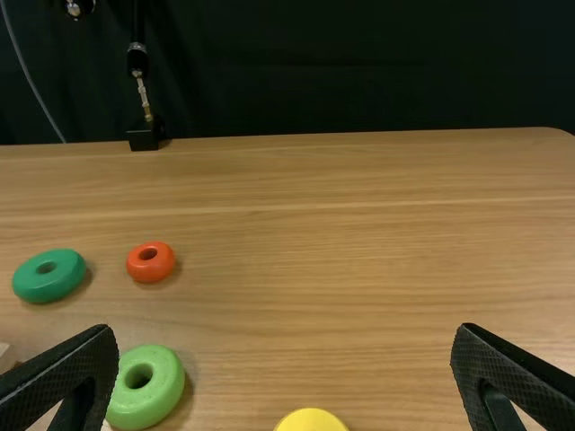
> Depth estimate for the point at [181, 46], please. (in centimeters) Just the number.
61.9
> In three-dimensional space, how far apart are the point at [48, 48] and the point at [365, 408], in centimeters? Just the number.
74.3
> depth of the point at [66, 326]
(in centimeters) Just the number.
28.3
> Distance from camera: which is greater, the point at [48, 48] or the point at [304, 381]?
point at [48, 48]
> Tell me if the point at [365, 408] is beyond 39 centimeters from the camera.
nope
> Quick one: depth of the point at [531, 42], in centimeters? Just the number.
58.9
